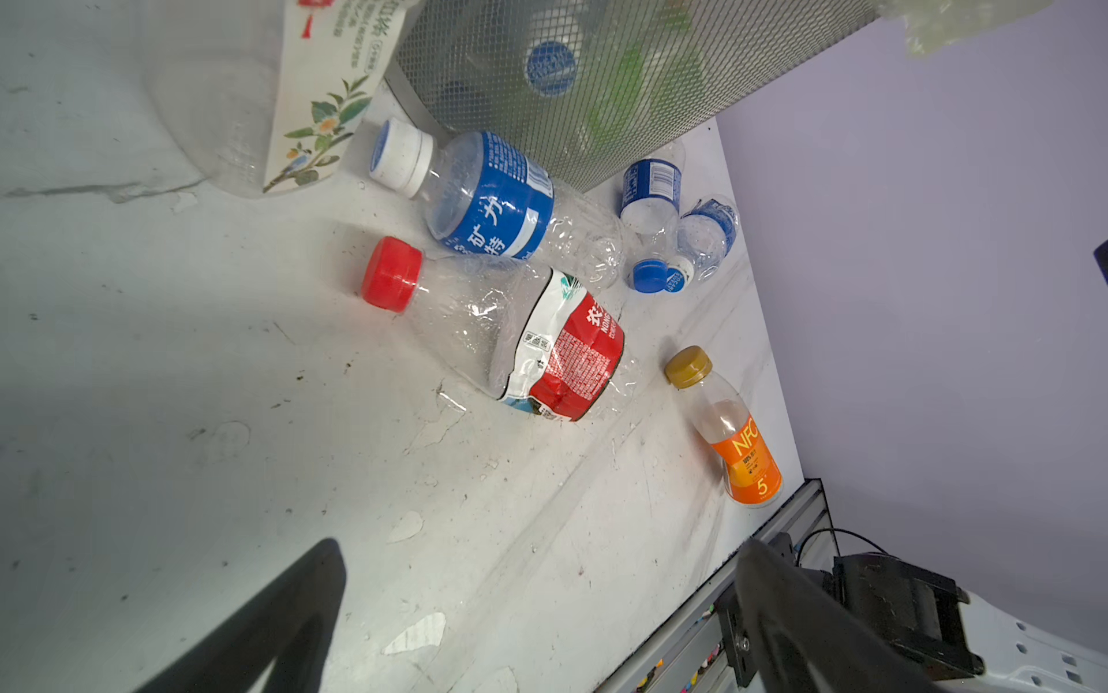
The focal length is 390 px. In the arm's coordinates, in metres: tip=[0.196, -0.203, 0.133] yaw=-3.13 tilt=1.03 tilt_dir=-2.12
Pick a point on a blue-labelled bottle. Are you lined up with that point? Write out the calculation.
Blue-labelled bottle: at (490, 198)
Where the gripper would land if lowered straight down: (362, 533)
Offset right in the image ≈ 0.019 m
Offset up in the image ≈ 0.147 m
Image right, in the arm's axes = (cos(yaw), sin(yaw)) = (cos(-3.13), sin(-3.13)) = (-1.000, -0.012)
Image up, in the arm's axes = (-sin(yaw), cos(yaw)) = (0.012, -1.000)
Move = offset right × image right + offset up × image up = 0.019 × (-1.000, -0.012) + 0.147 × (0.012, -1.000) = (-0.017, -0.147) m
New position = tip + move = (0.196, -0.203) + (-0.017, -0.147) = (0.179, -0.350) m
Distance to move = √((-0.017)² + (-0.147)²) = 0.148 m
Lined up (within 0.02 m)? 0.148 ≥ 0.02, so no
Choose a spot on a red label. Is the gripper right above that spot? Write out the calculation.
Red label: at (586, 352)
Where the gripper would land if lowered straight down: (362, 533)
Offset right in the image ≈ 0.093 m
Offset up in the image ≈ 0.088 m
Image right, in the arm's axes = (cos(yaw), sin(yaw)) = (cos(-3.13), sin(-3.13)) = (-1.000, -0.012)
Image up, in the arm's axes = (-sin(yaw), cos(yaw)) = (0.012, -1.000)
Move = offset right × image right + offset up × image up = 0.093 × (-1.000, -0.012) + 0.088 × (0.012, -1.000) = (-0.092, -0.089) m
New position = tip + move = (0.196, -0.203) + (-0.092, -0.089) = (0.104, -0.292) m
Distance to move = √((-0.092)² + (-0.089)²) = 0.128 m
Lined up (within 0.02 m)? 0.128 ≥ 0.02, so no
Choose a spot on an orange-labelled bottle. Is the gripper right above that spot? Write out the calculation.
Orange-labelled bottle: at (713, 408)
Where the gripper would land if lowered straight down: (362, 533)
Offset right in the image ≈ 0.282 m
Offset up in the image ≈ 0.083 m
Image right, in the arm's axes = (cos(yaw), sin(yaw)) = (cos(-3.13), sin(-3.13)) = (-1.000, -0.012)
Image up, in the arm's axes = (-sin(yaw), cos(yaw)) = (0.012, -1.000)
Move = offset right × image right + offset up × image up = 0.282 × (-1.000, -0.012) + 0.083 × (0.012, -1.000) = (-0.281, -0.086) m
New position = tip + move = (0.196, -0.203) + (-0.281, -0.086) = (-0.085, -0.289) m
Distance to move = √((-0.281)² + (-0.086)²) = 0.294 m
Lined up (within 0.02 m)? 0.294 ≥ 0.02, so no
